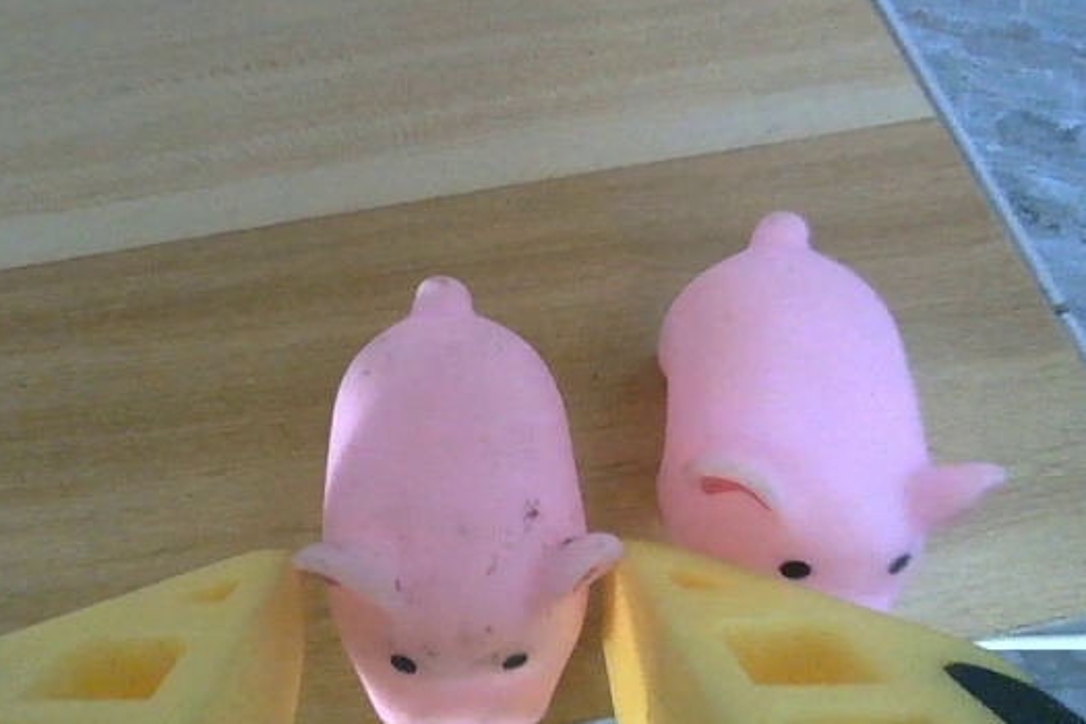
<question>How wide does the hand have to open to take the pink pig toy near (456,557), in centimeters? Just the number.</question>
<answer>2.9</answer>
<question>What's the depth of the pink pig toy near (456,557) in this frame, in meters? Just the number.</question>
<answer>0.079</answer>
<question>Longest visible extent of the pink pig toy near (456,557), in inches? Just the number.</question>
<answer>1.7</answer>
